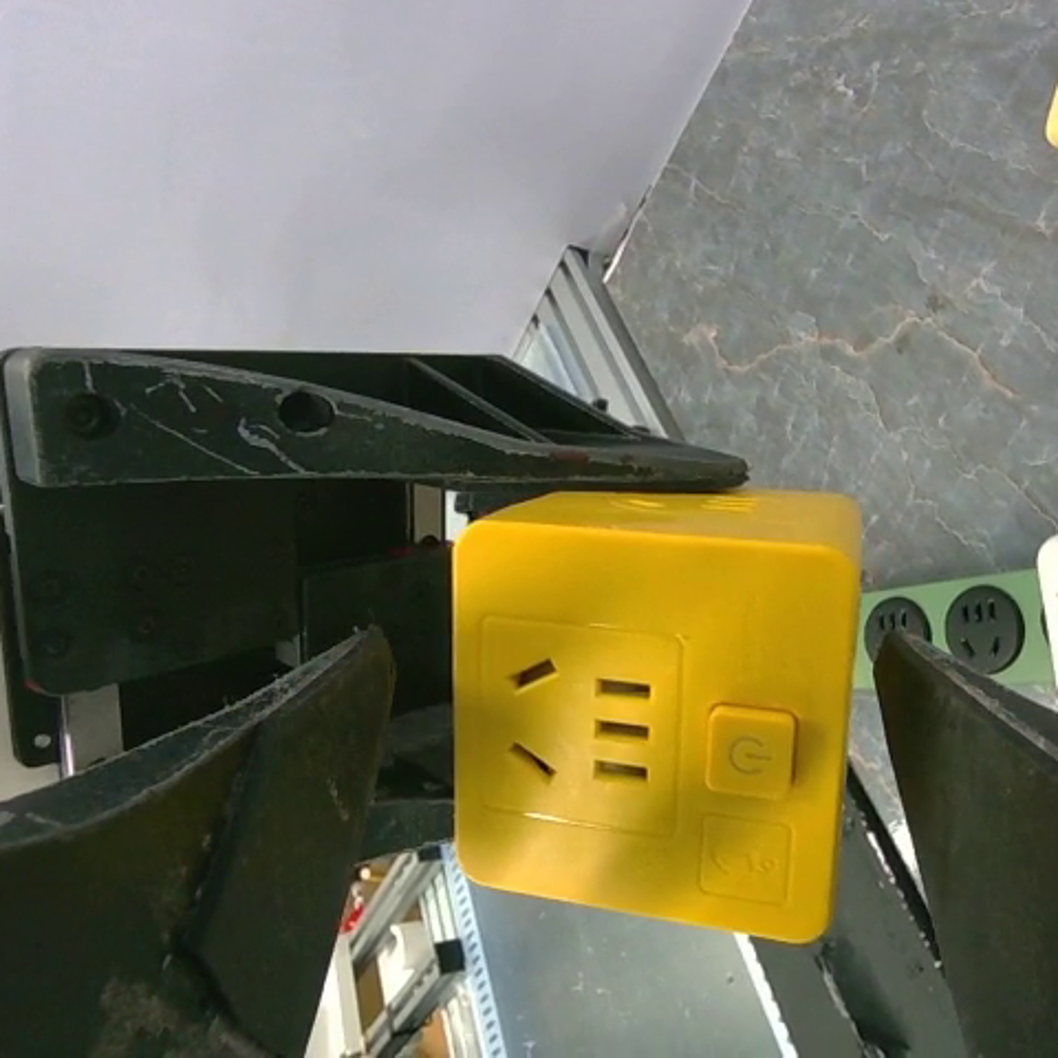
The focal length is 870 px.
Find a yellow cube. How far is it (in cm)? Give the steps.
Location: (657, 644)
Edge pixels: (454, 705), (846, 718)
Size in the image = √((846 − 454)² + (718 − 705)²) = 392 px
Actual size ≈ 5.8 cm
Distance = focal length × actual size ÷ size in the image = 870 × 5.8 ÷ 392 = 12.9 cm
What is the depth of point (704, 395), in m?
0.58
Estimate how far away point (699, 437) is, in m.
0.58
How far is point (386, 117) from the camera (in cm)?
61.0
